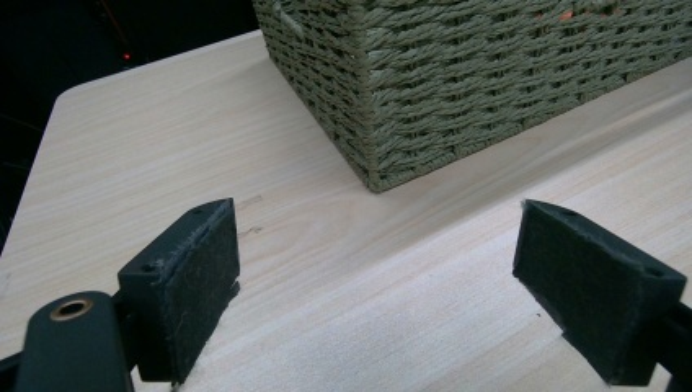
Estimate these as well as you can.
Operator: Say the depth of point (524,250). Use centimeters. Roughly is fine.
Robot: About 10cm.
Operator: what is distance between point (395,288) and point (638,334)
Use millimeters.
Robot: My estimate is 113mm.
